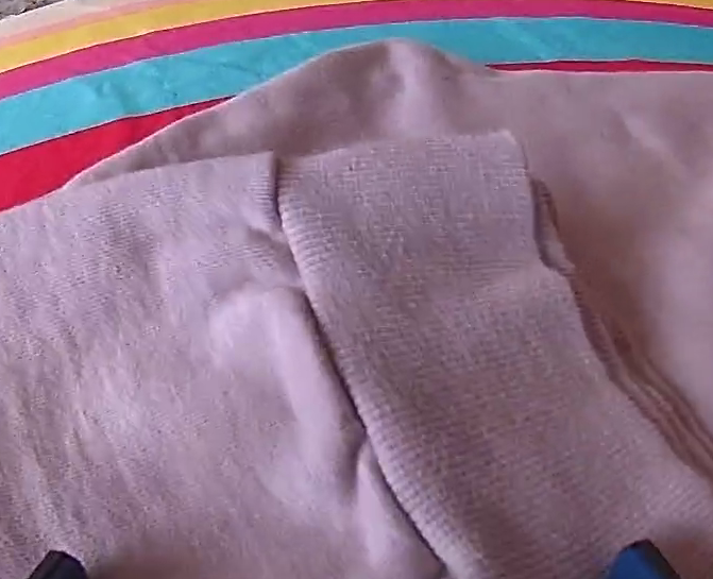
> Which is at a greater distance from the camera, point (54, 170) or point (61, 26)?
Point (61, 26).
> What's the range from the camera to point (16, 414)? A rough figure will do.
13 cm.
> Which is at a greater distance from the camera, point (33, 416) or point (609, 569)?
Point (33, 416).
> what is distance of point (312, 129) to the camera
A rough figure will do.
21 cm.
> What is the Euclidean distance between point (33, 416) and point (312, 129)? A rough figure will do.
13 cm.
